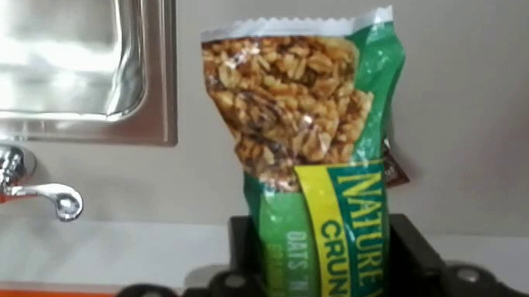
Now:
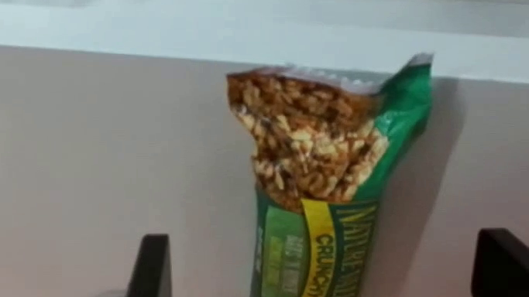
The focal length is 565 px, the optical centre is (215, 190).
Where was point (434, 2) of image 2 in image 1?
hidden
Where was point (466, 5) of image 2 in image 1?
hidden
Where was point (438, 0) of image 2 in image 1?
hidden
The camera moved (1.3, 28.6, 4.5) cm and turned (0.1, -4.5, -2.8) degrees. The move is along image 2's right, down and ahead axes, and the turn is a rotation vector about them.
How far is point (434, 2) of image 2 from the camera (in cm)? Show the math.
In image 1: hidden, so can't triangulate
Depth: about 65.6 cm
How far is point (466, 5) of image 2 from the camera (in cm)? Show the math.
In image 1: hidden, so can't triangulate
Depth: about 65.0 cm
